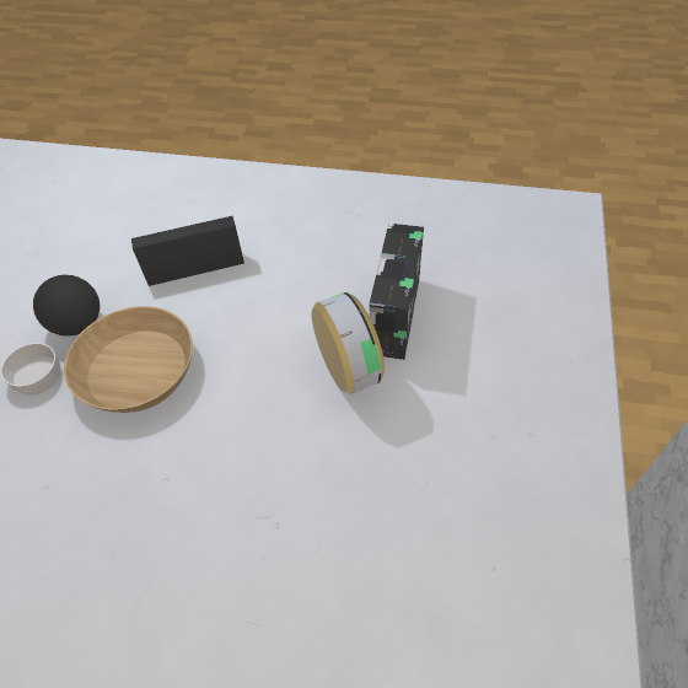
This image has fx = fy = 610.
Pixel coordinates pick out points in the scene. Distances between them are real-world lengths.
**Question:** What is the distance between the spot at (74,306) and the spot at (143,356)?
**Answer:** Around 8 cm.

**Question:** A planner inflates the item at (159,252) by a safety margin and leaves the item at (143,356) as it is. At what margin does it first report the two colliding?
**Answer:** Around 5 cm.

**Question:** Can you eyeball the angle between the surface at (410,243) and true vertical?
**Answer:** Around 90 deg.

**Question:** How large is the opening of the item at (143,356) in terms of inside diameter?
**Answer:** Around 11 cm.

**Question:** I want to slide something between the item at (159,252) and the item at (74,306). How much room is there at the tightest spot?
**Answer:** Around 5 cm.

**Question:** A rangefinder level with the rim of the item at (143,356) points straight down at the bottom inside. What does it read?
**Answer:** Around 2 cm.

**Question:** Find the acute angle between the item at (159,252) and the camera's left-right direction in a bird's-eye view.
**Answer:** Around 17 deg.

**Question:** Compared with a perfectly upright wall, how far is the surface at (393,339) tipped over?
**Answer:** Around 0 deg.

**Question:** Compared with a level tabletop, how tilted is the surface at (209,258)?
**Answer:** Around 90 deg.

